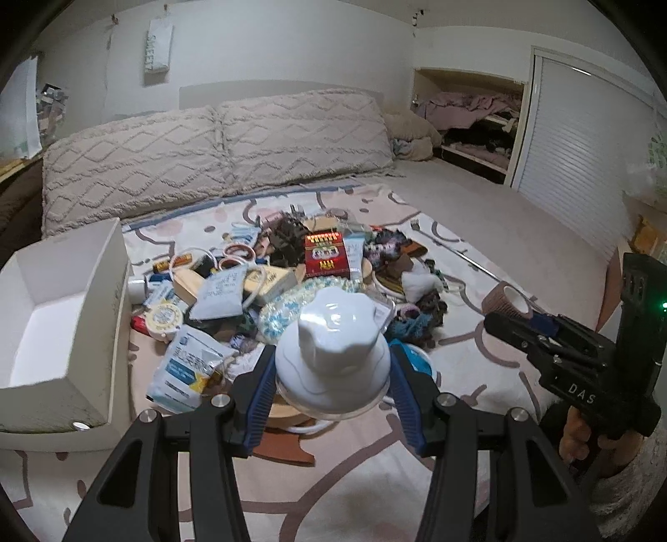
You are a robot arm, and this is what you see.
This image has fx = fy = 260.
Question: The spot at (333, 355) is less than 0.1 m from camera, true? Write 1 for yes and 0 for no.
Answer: 1

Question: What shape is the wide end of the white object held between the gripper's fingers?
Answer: It is round.

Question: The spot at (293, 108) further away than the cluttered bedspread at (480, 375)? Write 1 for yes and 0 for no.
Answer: 1

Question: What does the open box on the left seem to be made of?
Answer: Cardboard

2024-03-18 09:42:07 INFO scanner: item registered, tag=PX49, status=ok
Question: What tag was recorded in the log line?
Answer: PX49

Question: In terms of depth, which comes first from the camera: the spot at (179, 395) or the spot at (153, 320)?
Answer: spot at (179, 395)

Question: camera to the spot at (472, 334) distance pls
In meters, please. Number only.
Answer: 0.306

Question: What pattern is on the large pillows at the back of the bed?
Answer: They have a raised pattern of zigzags and diamonds.

